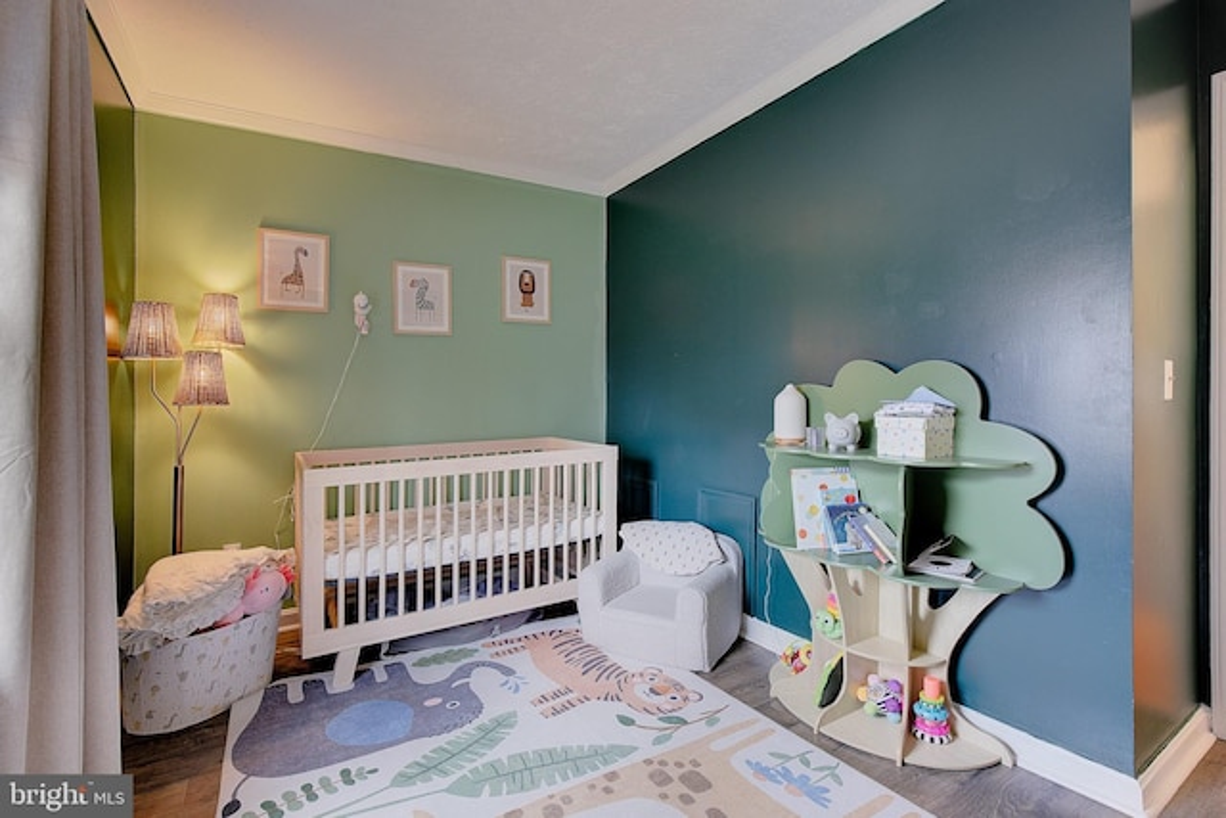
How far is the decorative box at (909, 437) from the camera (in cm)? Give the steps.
Edges: (874, 436), (954, 436)
Real size ≈ 26.0 cm
Size in pixels = 954 - 874 = 80 px
Focal length ≈ 570 px
Distance from the camera = focal length · real size / size in pixels = 570 · 26.0 / 80 = 185.2 cm
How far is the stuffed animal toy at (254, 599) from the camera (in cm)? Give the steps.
Edges: (283, 563), (228, 625)
Real size ≈ 31.2 cm
Size in pixels = √((283 - 228)² + (625 - 563)²) = 83 px
Distance from the camera = focal length · real size / size in pixels = 570 · 31.2 / 83 = 214.3 cm
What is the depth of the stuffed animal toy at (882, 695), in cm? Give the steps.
Edges: (880, 674), (880, 717)
Real size ≈ 14.7 cm
Size in pixels = 717 - 674 = 43 px
Distance from the camera = focal length · real size / size in pixels = 570 · 14.7 / 43 = 194.9 cm
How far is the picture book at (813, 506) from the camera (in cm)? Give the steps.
Edges: (824, 467), (824, 548)
Real size ≈ 31.1 cm
Size in pixels = 548 - 467 = 81 px
Distance from the camera = focal length · real size / size in pixels = 570 · 31.1 / 81 = 218.9 cm
